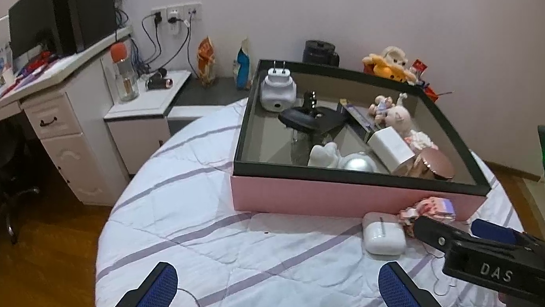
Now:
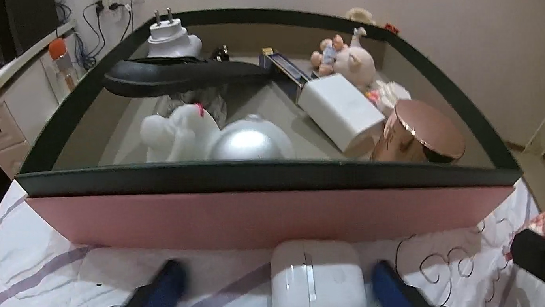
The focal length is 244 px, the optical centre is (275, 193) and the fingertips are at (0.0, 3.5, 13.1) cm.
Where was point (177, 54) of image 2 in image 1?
[288, 96]
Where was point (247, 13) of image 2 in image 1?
[328, 69]
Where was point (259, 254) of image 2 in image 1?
[354, 219]
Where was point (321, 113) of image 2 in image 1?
[381, 151]
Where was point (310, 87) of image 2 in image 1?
[376, 135]
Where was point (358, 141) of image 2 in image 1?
[399, 168]
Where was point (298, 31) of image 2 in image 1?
[360, 86]
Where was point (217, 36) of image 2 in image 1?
[306, 82]
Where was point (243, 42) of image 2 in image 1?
[323, 89]
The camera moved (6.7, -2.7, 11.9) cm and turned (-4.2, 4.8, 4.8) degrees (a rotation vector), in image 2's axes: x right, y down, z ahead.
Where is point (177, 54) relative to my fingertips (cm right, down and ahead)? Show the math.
In image 1: (288, 96)
Lens distortion: too large to triangulate
Depth by eye ≈ 18.2 cm
Right of the camera ≈ -8.9 cm
Down from the camera ≈ -12.6 cm
Offset = (right, down, depth) − fingertips = (-8.9, -12.6, 18.2) − (0.0, 3.5, 13.1) = (-8.9, -16.1, 5.1) cm
Would the fingertips close on that exact spot? no
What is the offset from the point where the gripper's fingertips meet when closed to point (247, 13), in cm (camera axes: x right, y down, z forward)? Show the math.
In image 1: (328, 69)
Lens distortion: too large to triangulate
Depth by eye ≈ 21.1 cm
Right of the camera ≈ -3.1 cm
Down from the camera ≈ -19.5 cm
Offset = (right, down, depth) − fingertips = (-3.1, -19.5, 21.1) − (0.0, 3.5, 13.1) = (-3.1, -23.0, 8.0) cm
Would the fingertips close on that exact spot? no
